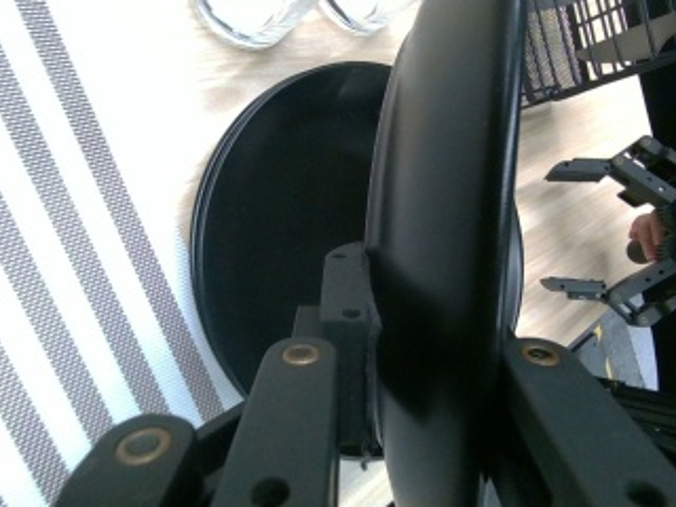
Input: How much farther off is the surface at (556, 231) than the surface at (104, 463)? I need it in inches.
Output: 13.2
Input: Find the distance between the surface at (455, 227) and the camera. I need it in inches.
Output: 2.8
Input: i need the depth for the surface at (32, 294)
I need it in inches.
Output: 7.6
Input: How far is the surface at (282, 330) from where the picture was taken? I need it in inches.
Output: 9.2
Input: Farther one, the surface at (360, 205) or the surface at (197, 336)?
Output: surface at (360, 205)
